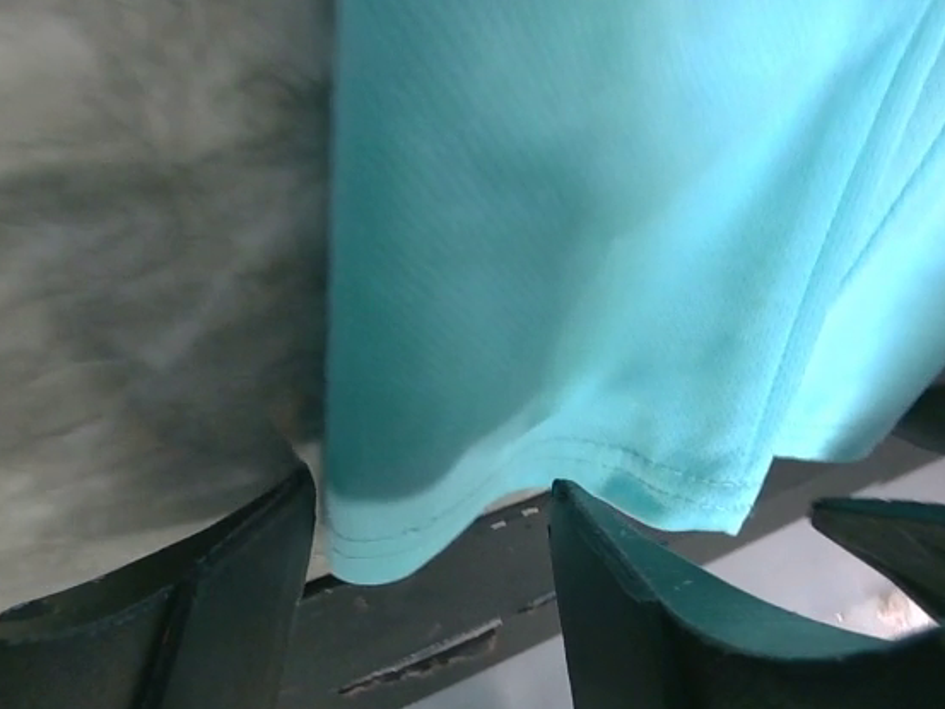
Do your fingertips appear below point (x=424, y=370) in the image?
Yes.
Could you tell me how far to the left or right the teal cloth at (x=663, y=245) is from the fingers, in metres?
0.047 metres right.
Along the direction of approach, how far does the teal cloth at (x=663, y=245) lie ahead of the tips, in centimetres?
2.9 centimetres.
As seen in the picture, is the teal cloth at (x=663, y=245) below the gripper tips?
No.
